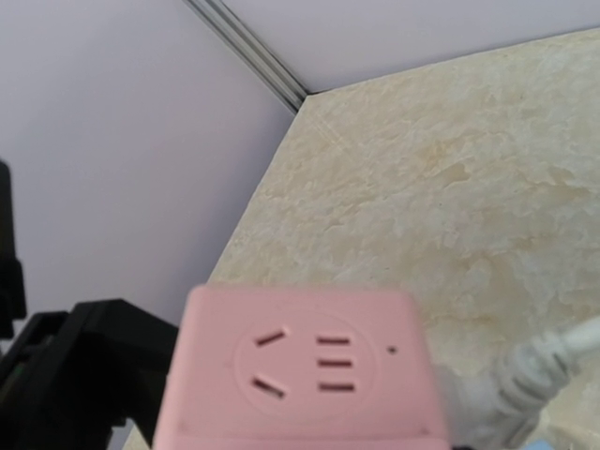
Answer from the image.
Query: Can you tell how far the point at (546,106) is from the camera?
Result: 44 cm
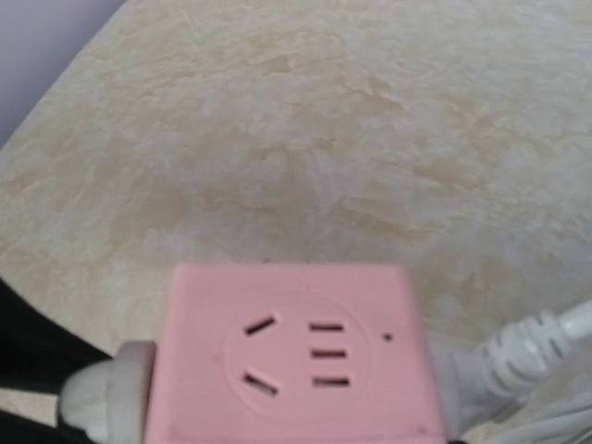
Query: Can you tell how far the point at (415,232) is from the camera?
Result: 31 cm
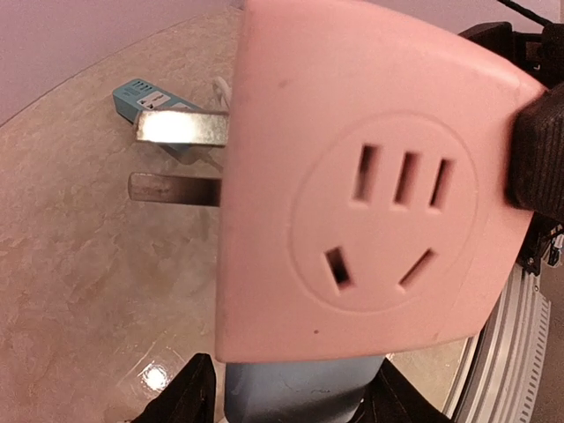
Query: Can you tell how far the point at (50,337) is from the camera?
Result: 22 cm
